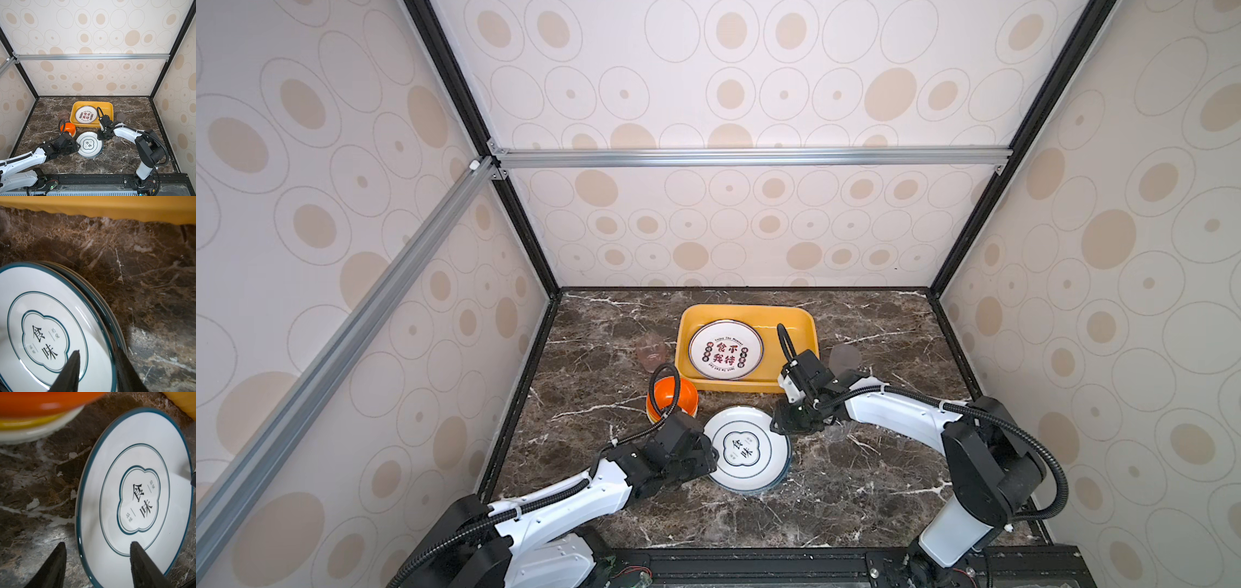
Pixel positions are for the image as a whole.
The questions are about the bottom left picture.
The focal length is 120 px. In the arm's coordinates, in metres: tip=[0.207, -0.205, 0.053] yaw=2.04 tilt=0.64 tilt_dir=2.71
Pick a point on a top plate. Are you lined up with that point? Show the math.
Top plate: at (133, 489)
Going straight down, the gripper lands at: (86, 539)
Error right in the image ≈ 0.069 m
Error up in the image ≈ 0.038 m
Image right, in the arm's axes = (cos(yaw), sin(yaw)) = (cos(2.04), sin(2.04)) = (-0.452, 0.892)
Image up, in the arm's axes = (-sin(yaw), cos(yaw)) = (-0.892, -0.452)
Move = error right · image right + error up · image up = 0.069 · (-0.452, 0.892) + 0.038 · (-0.892, -0.452) = (-0.065, 0.044) m
Target = tip + move = (0.207, -0.205) + (-0.065, 0.044) = (0.142, -0.161) m
Distance to move = √((-0.065)² + 0.044²) = 0.078 m
Lined up (within 0.02 m)? 0.078 ≥ 0.02, so no
